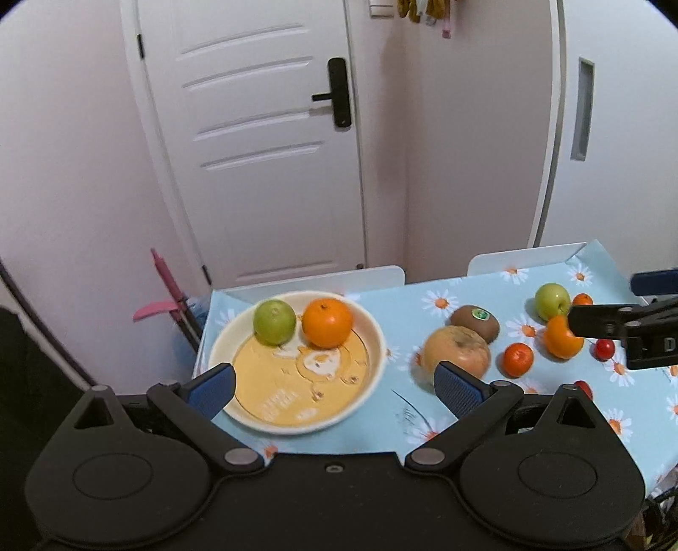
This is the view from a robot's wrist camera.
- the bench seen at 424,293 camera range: 44.8 cm
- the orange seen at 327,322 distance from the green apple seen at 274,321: 6.3 cm
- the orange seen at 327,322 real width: 6.1 cm
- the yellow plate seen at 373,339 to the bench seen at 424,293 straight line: 13.3 cm
